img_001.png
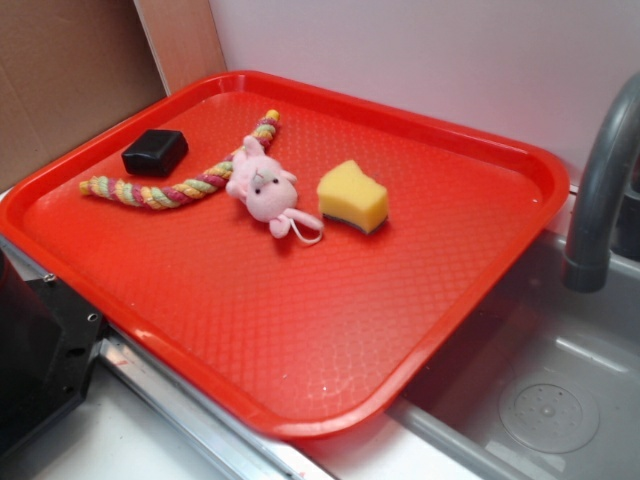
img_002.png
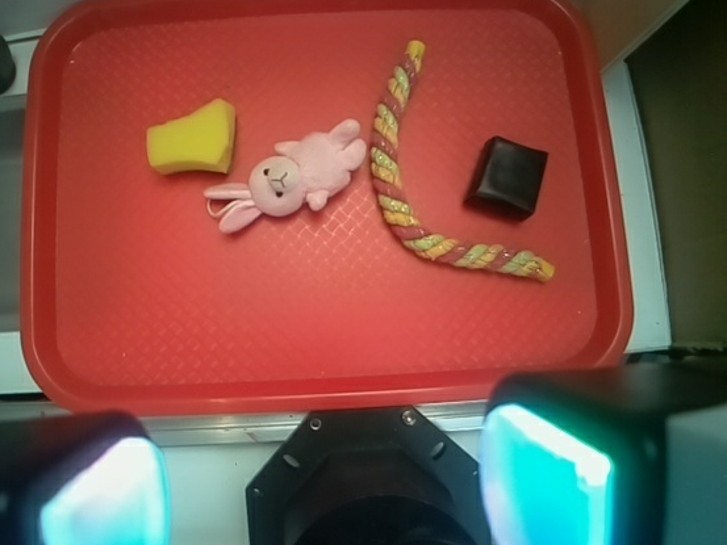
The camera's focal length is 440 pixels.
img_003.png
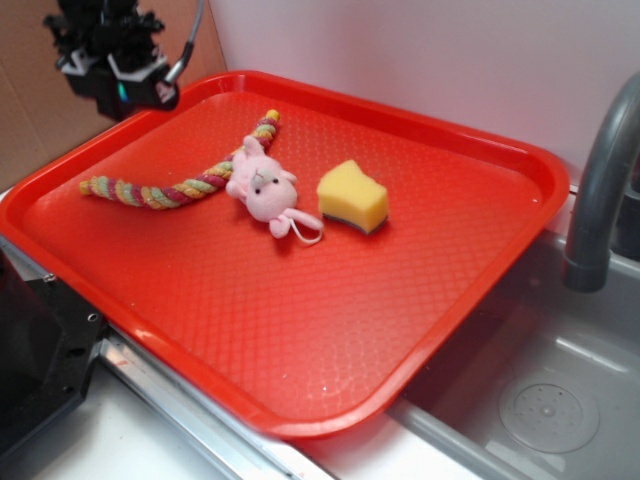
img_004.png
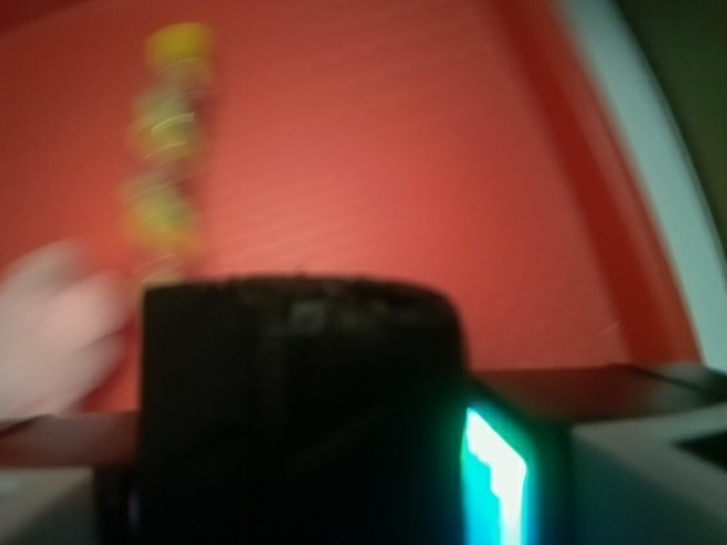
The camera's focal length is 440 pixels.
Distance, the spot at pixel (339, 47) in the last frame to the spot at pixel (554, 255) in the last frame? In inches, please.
4.8 in
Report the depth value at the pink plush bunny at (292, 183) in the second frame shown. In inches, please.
11.7 in
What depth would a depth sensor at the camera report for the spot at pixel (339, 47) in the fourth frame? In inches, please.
7.2 in
